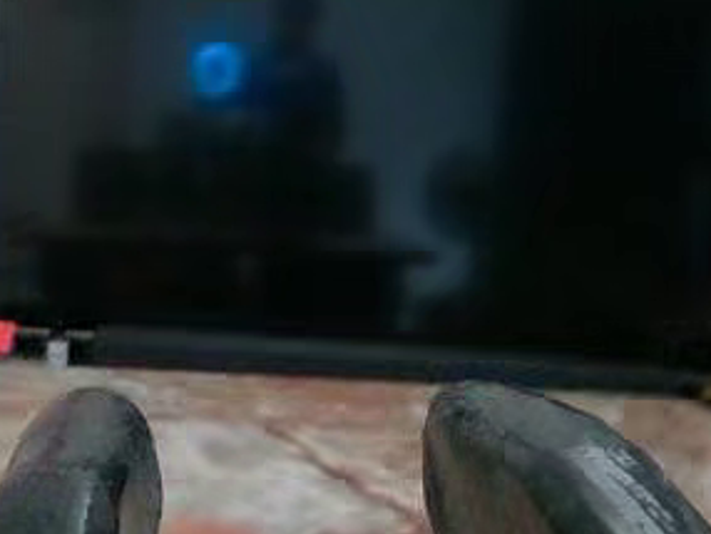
Q: Let me know whether the spot at (x=481, y=425) is farther from the camera than 50 millimetres.
A: yes
Q: Depth-wise, which is further back, the spot at (x=523, y=428) or the spot at (x=316, y=440)?
A: the spot at (x=316, y=440)
Q: Estimate how far from the lens the spot at (x=523, y=430) is.
A: 85 millimetres
Q: Work out which of the spot at (x=471, y=433) and the spot at (x=50, y=376) is closer to the camera.
A: the spot at (x=471, y=433)
Q: Compute the depth of the spot at (x=314, y=480) in camera coordinates.
A: 624 millimetres
